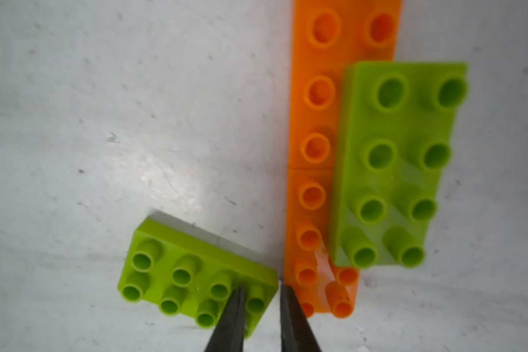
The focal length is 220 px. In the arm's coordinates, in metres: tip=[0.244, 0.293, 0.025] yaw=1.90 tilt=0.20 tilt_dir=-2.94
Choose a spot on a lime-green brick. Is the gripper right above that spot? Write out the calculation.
Lime-green brick: at (179, 273)
Where the gripper would land: (266, 300)
Offset right in the picture ≈ -0.036 m
Offset up in the picture ≈ 0.013 m
Picture right, in the arm's axes = (cos(yaw), sin(yaw)) = (cos(1.90), sin(1.90)) = (-0.323, 0.946)
Picture up, in the arm's axes = (-sin(yaw), cos(yaw)) = (-0.946, -0.323)
Move = offset right · picture right + offset up · picture up = -0.036 · (-0.323, 0.946) + 0.013 · (-0.946, -0.323) = (-0.001, -0.038) m
Goal = tip + move = (0.244, 0.293) + (-0.001, -0.038) = (0.243, 0.255) m
Distance to move = √((-0.001)² + (-0.038)²) = 0.038 m
Lined up (within 0.02 m)? 0.038 ≥ 0.02, so no
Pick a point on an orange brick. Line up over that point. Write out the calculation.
Orange brick: at (324, 285)
Where the gripper would land: (266, 300)
Offset right in the picture ≈ 0.025 m
Offset up in the picture ≈ 0.007 m
Picture right, in the arm's axes = (cos(yaw), sin(yaw)) = (cos(1.90), sin(1.90)) = (-0.323, 0.946)
Picture up, in the arm's axes = (-sin(yaw), cos(yaw)) = (-0.946, -0.323)
Move = offset right · picture right + offset up · picture up = 0.025 · (-0.323, 0.946) + 0.007 · (-0.946, -0.323) = (-0.015, 0.021) m
Goal = tip + move = (0.244, 0.293) + (-0.015, 0.021) = (0.229, 0.314) m
Distance to move = √((-0.015)² + 0.021²) = 0.026 m
Lined up before the move (within 0.02 m)? 0.026 ≥ 0.02, so no
